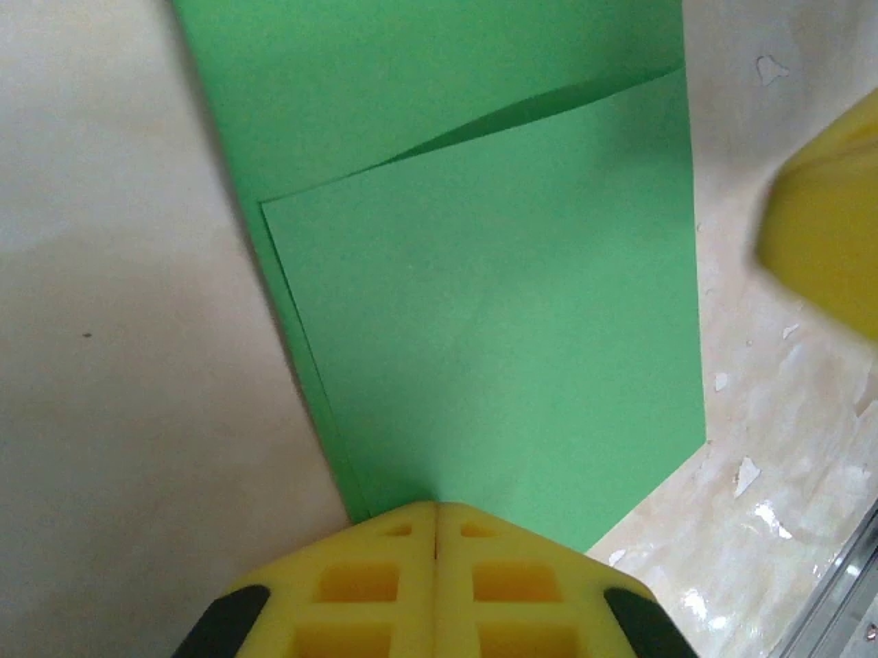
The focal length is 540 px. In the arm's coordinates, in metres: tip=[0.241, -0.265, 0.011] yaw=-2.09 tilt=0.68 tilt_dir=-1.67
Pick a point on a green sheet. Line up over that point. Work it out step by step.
Green sheet: pixel (461, 174)
Where the gripper would land: (430, 527)
Offset right in the image ≈ 0.004 m
Offset up in the image ≈ 0.060 m
Image right, in the arm's axes = (cos(yaw), sin(yaw)) = (cos(-2.09), sin(-2.09)) = (-0.496, -0.868)
Image up, in the arm's axes = (-sin(yaw), cos(yaw)) = (0.868, -0.496)
Move = offset right * image right + offset up * image up = 0.004 * (-0.496, -0.868) + 0.060 * (0.868, -0.496) = (0.050, -0.033) m
Goal = tip + move = (0.241, -0.265) + (0.050, -0.033) = (0.291, -0.298) m
Distance to move = sqrt(0.050^2 + (-0.033)^2) = 0.060 m
Lined up already (within 0.02 m)? 0.060 >= 0.02, so no
